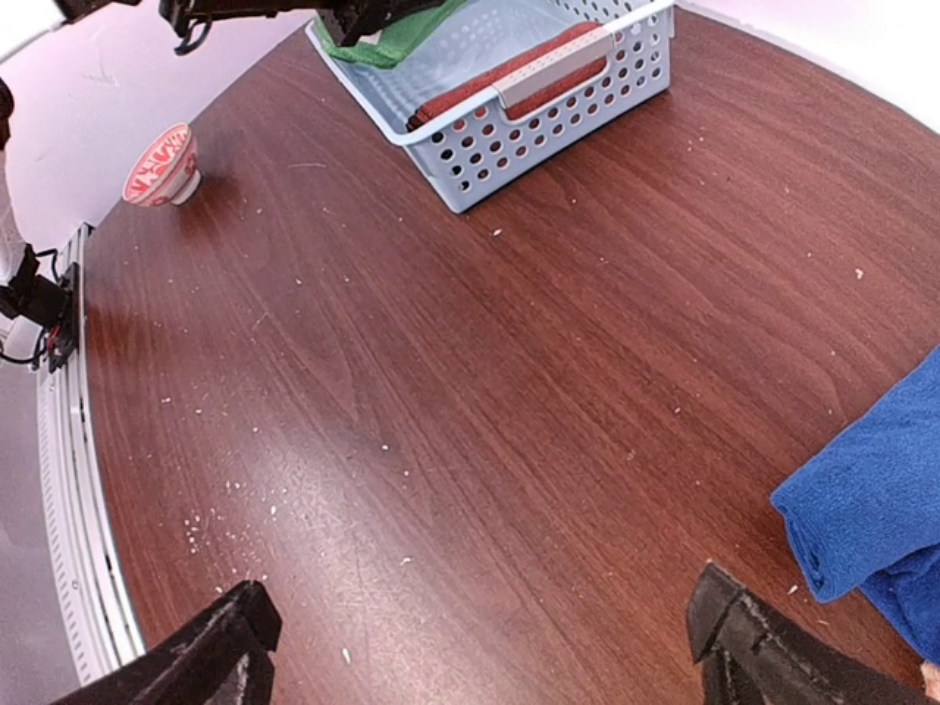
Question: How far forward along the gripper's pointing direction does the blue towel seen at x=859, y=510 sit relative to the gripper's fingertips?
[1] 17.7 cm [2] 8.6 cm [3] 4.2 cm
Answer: 3

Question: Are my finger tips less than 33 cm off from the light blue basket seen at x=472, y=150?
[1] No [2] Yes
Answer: 2

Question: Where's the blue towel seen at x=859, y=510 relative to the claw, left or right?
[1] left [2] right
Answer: 2

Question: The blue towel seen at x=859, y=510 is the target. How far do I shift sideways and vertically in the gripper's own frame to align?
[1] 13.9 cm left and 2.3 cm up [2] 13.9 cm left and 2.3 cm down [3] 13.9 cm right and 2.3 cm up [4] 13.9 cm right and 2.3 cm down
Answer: 4

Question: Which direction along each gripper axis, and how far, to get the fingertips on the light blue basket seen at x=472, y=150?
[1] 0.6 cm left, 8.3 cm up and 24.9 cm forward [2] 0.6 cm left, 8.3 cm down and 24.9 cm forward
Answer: 1

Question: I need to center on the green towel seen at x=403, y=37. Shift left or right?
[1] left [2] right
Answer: 1

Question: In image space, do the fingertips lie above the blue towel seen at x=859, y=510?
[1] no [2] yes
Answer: 1

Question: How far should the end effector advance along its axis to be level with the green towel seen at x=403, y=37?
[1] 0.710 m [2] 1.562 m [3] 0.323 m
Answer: 3

